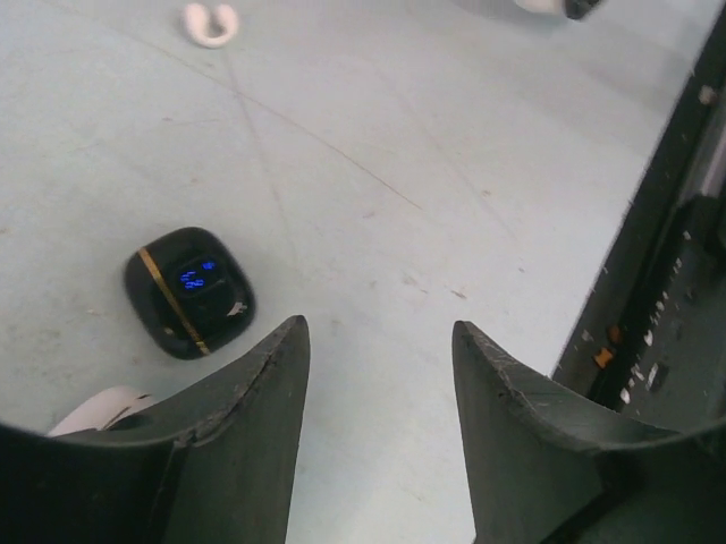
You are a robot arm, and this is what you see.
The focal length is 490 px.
[request] What is the depth gap between the gripper fingertips and the closed black case at <188, 292>, along the approach direction only in cm? Leave out the unit.
[reply] 3.6
[request] What is the depth gap between the gripper fingertips and the white earbud at <210, 23>, along the approach direction only in cm? Leave out the unit.
[reply] 18.5
[request] What is the depth gap between the gripper fingertips and the black base rail at <693, 285>, along the approach direction only in cm? Leave out the unit.
[reply] 7.5
[request] How much do the fingers need to go left or right to get in line with the black base rail at <693, 285> in cm? Leave out the unit. Count right as positive.
[reply] 16.6
[request] For the white earbud at <210, 23>, what's the left/right correction for the gripper in cm? Leave out the unit. Use signs: + is right.
[reply] -8.9
[request] Figure out whether the closed black case at <188, 292> lies left or right of the hand.
[reply] left
